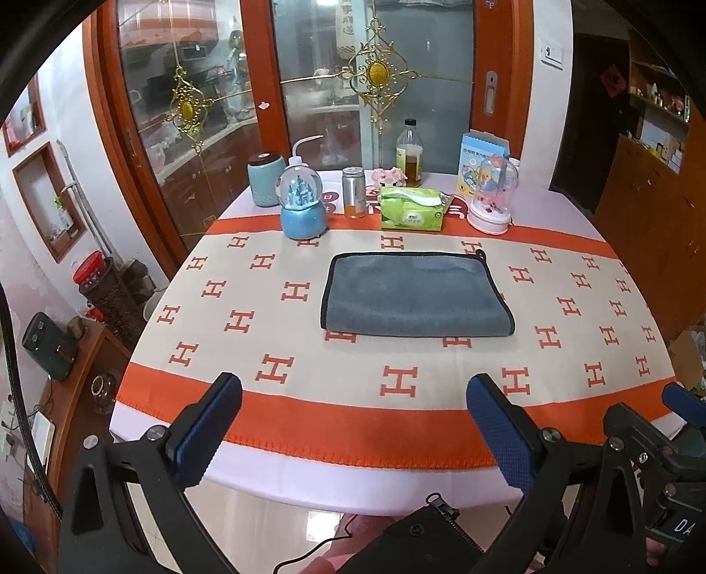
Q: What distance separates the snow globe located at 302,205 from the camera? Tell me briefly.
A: About 20.6 in.
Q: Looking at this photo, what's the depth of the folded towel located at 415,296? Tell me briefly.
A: Around 17.0 in.
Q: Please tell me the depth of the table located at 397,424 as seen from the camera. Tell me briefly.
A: 12.1 in.
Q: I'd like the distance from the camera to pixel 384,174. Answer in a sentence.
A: Its depth is about 24.5 in.
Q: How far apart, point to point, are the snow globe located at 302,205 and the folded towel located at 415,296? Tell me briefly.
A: ~11.4 in
